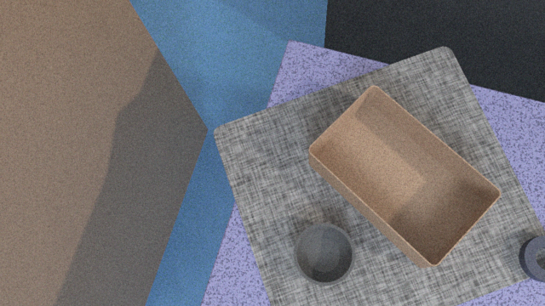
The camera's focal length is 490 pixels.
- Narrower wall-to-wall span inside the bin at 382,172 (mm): 132
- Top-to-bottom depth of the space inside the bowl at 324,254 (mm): 30
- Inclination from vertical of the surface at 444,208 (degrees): 90
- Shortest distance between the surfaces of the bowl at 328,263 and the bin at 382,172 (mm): 40
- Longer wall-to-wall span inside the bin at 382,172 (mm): 221
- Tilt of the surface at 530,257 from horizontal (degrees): 0
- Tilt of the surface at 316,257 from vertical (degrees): 90
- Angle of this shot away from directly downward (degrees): 16
